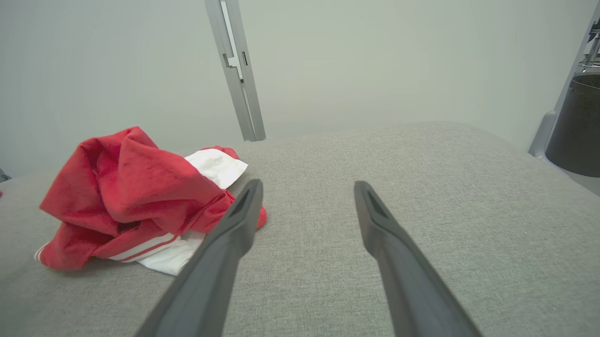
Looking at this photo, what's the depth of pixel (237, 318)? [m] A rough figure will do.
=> 0.18m
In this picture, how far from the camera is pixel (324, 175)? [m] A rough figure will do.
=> 0.31m
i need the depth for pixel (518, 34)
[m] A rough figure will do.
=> 0.61m
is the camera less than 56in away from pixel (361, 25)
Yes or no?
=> yes
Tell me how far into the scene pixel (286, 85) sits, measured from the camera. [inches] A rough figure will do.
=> 27in
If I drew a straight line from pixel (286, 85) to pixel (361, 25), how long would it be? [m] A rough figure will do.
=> 0.25m
